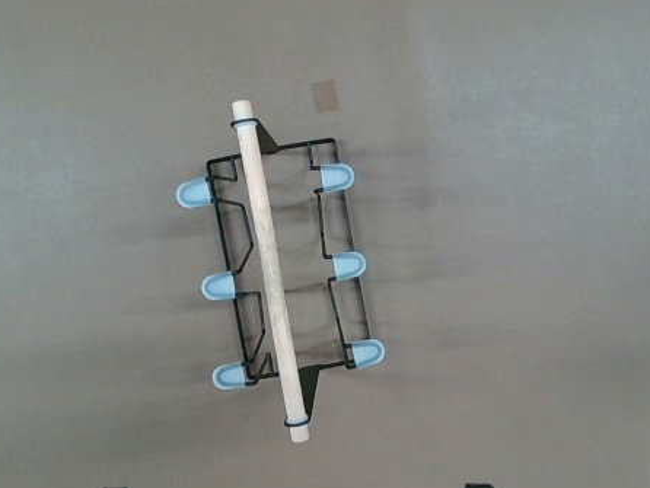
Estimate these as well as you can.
Question: Tell me if the cup holder at (349, 265) is farther away than the spot at (73, 28). Return a boolean.
Answer: False

Question: Say how far the cup holder at (349, 265) is from the spot at (423, 127). Use inches. Leave out the unit.
Answer: 8.0

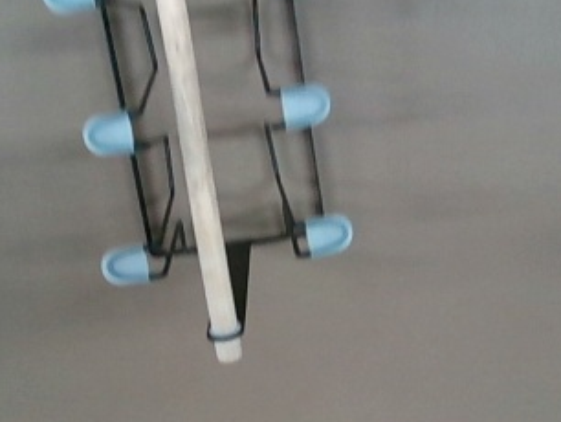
Question: Tell me if the spot at (347, 151) is farther away than the wooden stick at (186, 88). Return a boolean.
Answer: True

Question: Say how far the spot at (140, 46) is from the spot at (415, 94). Use inches. Leave out the unit.
Answer: 7.8

